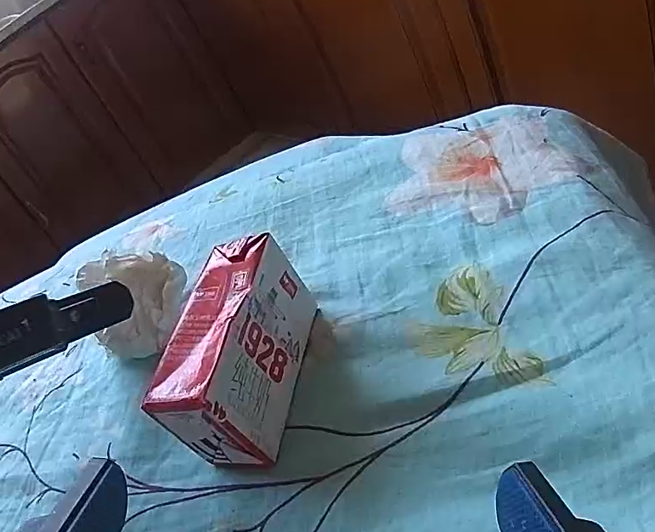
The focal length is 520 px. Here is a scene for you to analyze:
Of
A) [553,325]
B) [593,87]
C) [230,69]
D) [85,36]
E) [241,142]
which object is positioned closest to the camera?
[553,325]

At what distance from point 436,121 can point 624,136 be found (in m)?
0.401

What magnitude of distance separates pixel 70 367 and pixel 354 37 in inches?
34.61

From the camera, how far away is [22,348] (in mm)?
153

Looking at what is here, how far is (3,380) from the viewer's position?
0.323 metres

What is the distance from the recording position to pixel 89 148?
1370mm

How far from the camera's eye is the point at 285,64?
1.229 m

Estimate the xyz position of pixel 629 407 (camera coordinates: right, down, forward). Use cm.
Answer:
(9.5, 4.2, 14.0)

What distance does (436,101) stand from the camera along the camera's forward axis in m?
0.940

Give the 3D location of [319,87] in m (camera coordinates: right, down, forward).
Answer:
(-0.017, -0.426, 1.195)

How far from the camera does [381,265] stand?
243 mm

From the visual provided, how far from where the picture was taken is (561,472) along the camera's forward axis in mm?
137

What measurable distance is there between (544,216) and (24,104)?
142.5 cm

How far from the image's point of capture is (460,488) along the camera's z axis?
0.149 meters

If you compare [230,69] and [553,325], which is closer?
[553,325]

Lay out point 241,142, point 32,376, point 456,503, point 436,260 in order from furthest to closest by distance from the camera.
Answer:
point 241,142 → point 32,376 → point 436,260 → point 456,503

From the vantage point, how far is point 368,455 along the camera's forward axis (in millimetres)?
172

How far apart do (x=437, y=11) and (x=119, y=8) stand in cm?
95.8

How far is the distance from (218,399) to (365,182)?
0.173 meters

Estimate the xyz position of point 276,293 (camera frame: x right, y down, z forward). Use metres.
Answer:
(-0.021, 0.011, 0.212)

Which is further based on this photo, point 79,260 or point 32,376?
point 79,260

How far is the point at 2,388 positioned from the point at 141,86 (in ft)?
4.175
